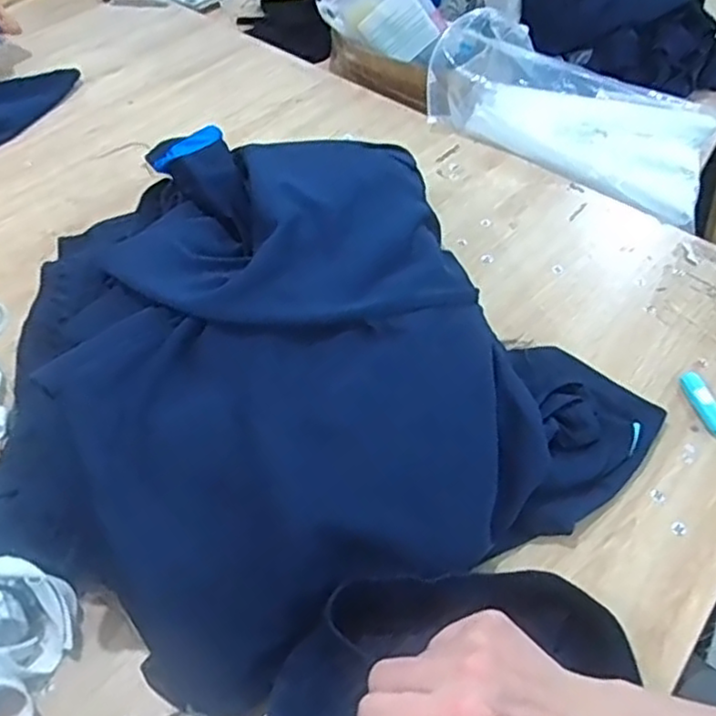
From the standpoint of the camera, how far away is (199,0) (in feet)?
3.83

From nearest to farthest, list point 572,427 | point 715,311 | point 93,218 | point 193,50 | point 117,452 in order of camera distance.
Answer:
1. point 117,452
2. point 572,427
3. point 715,311
4. point 93,218
5. point 193,50

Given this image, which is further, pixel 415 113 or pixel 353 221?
pixel 415 113

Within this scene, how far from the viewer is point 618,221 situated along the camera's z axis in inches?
30.79

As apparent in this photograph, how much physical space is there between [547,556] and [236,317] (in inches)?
12.02

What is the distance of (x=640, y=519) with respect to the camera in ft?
1.84

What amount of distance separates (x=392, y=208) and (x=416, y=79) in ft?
1.25

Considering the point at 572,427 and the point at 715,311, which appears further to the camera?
the point at 715,311

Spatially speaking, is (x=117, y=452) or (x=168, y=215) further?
(x=168, y=215)

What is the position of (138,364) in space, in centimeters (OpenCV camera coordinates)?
(-15.1, 0.4, 48.7)

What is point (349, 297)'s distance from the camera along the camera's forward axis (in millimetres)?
545

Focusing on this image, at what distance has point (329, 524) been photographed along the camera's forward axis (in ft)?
1.61

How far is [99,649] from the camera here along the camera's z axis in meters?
0.52

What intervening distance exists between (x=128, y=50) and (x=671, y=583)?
39.40 inches

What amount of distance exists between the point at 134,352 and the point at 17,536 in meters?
0.17

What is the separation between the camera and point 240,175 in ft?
2.08

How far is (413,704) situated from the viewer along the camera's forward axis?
0.980 feet

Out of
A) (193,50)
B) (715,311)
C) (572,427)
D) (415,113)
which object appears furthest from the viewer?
(193,50)

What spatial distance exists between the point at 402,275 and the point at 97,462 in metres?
0.27

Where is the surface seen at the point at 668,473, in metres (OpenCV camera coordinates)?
(0.270, 0.100, 0.586)

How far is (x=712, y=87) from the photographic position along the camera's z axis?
3.351ft

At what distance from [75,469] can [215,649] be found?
0.15 metres

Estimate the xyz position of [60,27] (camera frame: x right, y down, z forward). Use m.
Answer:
(-0.461, -0.514, 1.077)
